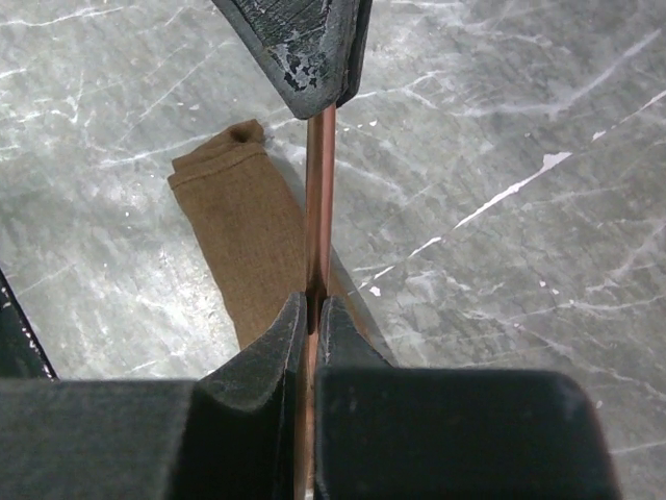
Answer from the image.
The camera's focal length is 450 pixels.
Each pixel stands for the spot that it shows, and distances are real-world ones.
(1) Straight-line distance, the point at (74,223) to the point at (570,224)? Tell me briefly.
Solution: It comes to 38.9 centimetres.
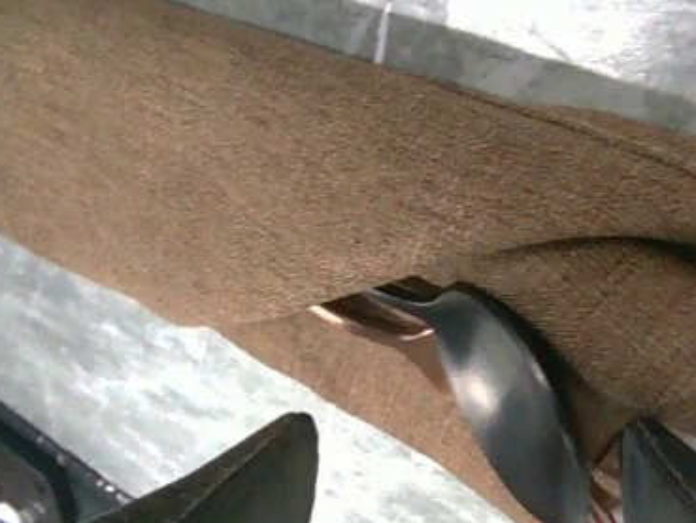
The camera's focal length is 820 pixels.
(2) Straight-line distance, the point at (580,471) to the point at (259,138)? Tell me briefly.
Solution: It comes to 8.7 centimetres.
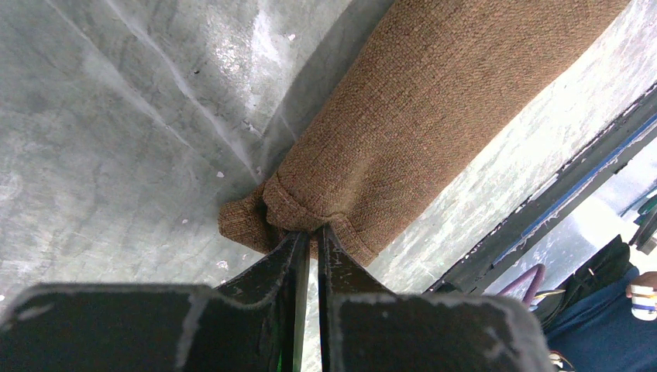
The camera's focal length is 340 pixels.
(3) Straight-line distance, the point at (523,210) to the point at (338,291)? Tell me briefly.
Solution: It comes to 28.2 centimetres.
